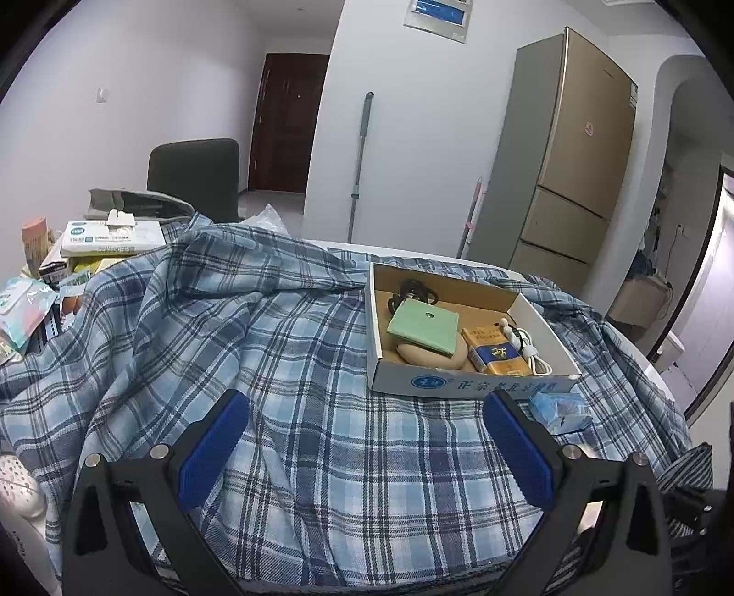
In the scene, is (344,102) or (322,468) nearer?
(322,468)

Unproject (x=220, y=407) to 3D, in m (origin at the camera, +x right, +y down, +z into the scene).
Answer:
(-0.052, 0.035, 0.087)

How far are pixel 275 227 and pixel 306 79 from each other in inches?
152.47

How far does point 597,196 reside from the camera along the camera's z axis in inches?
34.50

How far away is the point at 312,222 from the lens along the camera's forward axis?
143.3cm

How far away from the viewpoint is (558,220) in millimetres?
962

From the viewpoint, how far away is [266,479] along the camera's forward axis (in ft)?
0.488

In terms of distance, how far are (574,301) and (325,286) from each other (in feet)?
1.391

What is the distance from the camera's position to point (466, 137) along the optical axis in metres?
1.198

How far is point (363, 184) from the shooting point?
1.335m

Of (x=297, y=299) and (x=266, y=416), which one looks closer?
(x=266, y=416)

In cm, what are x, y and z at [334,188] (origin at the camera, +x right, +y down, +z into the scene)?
(-16.6, -61.8, 133.7)

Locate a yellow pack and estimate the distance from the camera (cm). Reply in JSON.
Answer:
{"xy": [493, 355], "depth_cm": 27.7}

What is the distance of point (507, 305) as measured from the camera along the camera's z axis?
0.402m

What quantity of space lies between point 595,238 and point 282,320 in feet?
4.696

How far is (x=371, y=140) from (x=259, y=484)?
142.7 centimetres

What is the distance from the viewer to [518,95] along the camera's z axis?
3.106 ft

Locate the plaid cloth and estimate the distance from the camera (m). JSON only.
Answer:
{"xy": [275, 367], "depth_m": 0.244}

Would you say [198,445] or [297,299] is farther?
[297,299]
